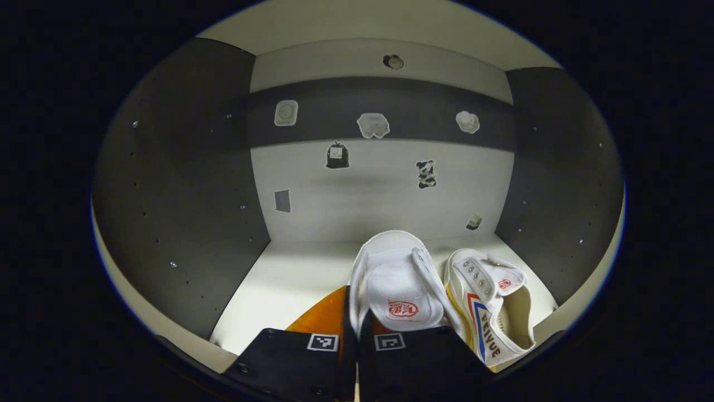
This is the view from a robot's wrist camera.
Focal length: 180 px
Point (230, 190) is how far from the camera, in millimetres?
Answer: 217
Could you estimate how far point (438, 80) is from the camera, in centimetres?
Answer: 19.6
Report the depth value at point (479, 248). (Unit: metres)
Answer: 0.298
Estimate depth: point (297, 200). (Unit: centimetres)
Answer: 30.6
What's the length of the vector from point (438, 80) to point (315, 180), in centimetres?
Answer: 28.6
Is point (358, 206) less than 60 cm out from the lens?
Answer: yep
